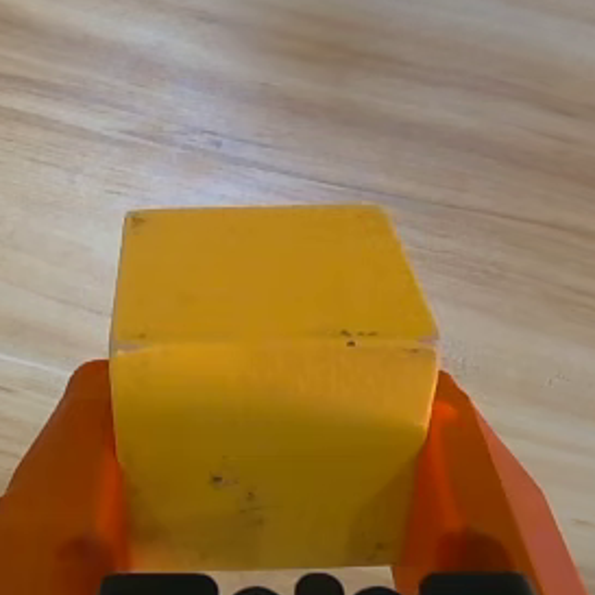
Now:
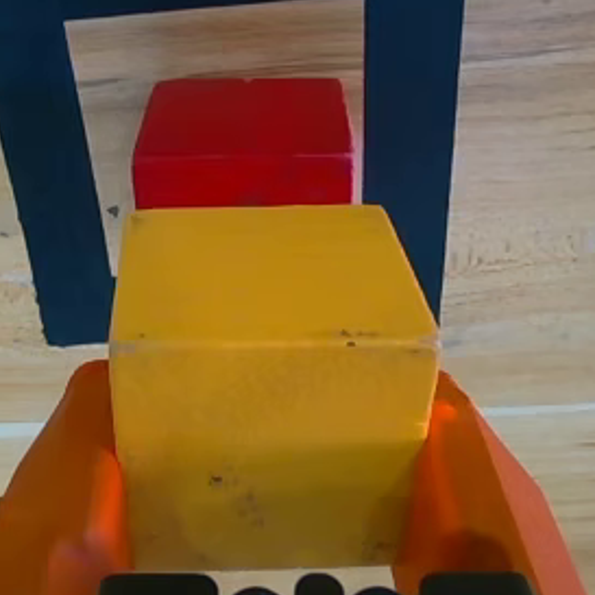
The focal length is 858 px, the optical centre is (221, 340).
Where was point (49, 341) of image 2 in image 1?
out of view
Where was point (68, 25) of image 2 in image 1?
out of view
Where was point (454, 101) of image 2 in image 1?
out of view
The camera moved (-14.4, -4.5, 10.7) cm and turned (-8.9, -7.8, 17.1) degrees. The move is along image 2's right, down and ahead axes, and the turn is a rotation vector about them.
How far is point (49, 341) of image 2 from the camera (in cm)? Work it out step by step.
Match in image 1: out of view, so can't triangulate
Depth by eye: about 22.7 cm
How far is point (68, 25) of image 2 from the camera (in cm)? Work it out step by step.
Match in image 1: out of view, so can't triangulate
Depth by eye: about 17.8 cm
